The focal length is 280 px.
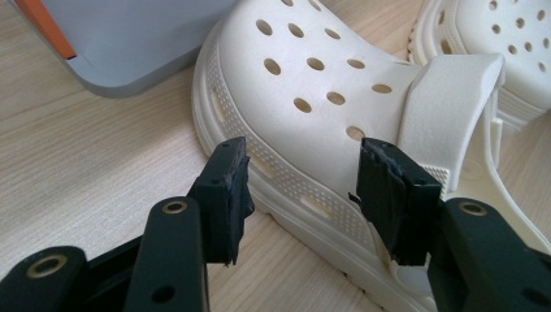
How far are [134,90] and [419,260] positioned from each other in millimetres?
173

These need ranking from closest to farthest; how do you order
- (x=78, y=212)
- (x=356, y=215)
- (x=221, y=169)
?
(x=221, y=169)
(x=356, y=215)
(x=78, y=212)

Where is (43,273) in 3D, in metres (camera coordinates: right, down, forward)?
(-0.045, 0.023, 0.054)

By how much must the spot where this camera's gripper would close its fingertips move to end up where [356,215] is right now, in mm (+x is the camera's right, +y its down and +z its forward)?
(23, 22, 2)

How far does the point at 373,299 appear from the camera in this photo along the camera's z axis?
0.562 ft

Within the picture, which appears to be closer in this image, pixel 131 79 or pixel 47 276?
pixel 47 276

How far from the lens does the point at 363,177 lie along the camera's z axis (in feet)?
0.323

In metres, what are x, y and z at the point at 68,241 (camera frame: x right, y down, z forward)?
(-0.103, 0.042, 0.139)

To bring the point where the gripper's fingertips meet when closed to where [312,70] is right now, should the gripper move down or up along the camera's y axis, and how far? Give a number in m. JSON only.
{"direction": "up", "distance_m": 0.040}

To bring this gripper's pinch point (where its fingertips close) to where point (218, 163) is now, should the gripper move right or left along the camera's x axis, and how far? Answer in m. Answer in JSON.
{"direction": "left", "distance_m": 0.027}

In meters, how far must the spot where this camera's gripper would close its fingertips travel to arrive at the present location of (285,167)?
0.013

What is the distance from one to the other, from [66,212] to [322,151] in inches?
5.23

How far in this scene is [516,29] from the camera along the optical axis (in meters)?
0.224

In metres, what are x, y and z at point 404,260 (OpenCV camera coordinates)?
(0.037, 0.030, 0.081)

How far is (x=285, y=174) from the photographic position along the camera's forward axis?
0.126 metres

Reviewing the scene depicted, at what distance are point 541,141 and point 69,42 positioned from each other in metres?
0.410

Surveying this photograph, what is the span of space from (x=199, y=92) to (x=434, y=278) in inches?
5.40

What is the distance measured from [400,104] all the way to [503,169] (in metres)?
0.217

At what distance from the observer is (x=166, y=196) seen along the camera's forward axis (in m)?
0.160

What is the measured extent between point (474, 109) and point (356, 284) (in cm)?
11.8

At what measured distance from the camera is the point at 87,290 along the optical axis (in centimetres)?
5.8

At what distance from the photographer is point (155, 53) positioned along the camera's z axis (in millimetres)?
180

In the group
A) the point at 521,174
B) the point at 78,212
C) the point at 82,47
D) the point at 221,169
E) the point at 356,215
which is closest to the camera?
the point at 221,169

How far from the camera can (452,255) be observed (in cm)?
6.6

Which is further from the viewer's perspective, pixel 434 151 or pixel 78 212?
pixel 78 212

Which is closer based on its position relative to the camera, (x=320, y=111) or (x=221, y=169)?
(x=221, y=169)

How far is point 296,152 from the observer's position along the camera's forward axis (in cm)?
11.6
